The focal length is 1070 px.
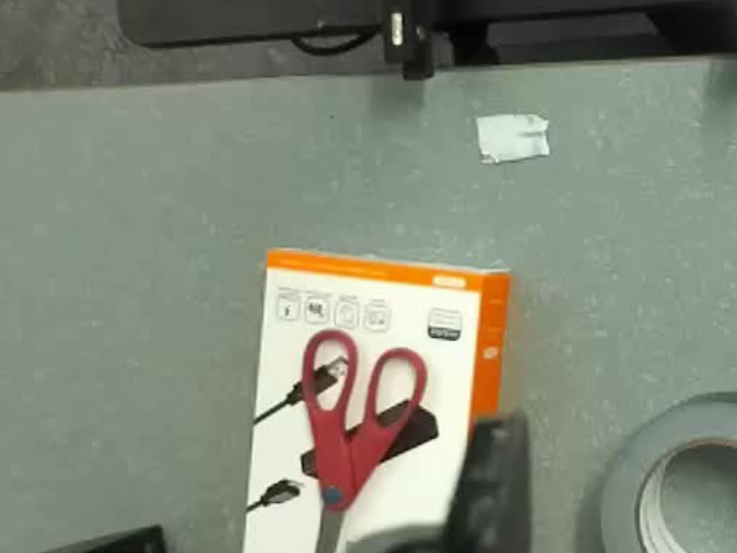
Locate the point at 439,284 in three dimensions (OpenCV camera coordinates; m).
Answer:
(0.038, 0.004, 0.570)

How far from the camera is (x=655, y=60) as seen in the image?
558 mm

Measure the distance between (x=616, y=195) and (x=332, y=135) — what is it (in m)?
0.173

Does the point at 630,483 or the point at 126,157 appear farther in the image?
the point at 126,157

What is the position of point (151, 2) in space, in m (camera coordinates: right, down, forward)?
(-0.124, -0.162, 0.685)

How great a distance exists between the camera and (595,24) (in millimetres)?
601

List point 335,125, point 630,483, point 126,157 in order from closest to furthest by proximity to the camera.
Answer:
point 630,483, point 335,125, point 126,157

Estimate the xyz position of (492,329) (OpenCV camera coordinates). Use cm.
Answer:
(6.6, 2.9, 57.9)

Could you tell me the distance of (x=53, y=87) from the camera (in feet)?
5.738

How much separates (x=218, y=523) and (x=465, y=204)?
0.252 meters

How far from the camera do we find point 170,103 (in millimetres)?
693

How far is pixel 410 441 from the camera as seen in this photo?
0.580 meters

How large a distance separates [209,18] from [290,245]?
0.459 ft

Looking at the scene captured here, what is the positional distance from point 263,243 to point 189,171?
6.6cm

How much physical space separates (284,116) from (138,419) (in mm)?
211

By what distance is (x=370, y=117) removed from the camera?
2.072 feet

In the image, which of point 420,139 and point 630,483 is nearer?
point 630,483

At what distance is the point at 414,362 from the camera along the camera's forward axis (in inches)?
22.72

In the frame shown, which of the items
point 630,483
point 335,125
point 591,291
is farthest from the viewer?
point 335,125

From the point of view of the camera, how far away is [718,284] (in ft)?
1.779

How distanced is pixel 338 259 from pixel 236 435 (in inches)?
5.80

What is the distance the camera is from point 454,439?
56.9 centimetres

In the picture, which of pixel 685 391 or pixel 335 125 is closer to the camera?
pixel 685 391
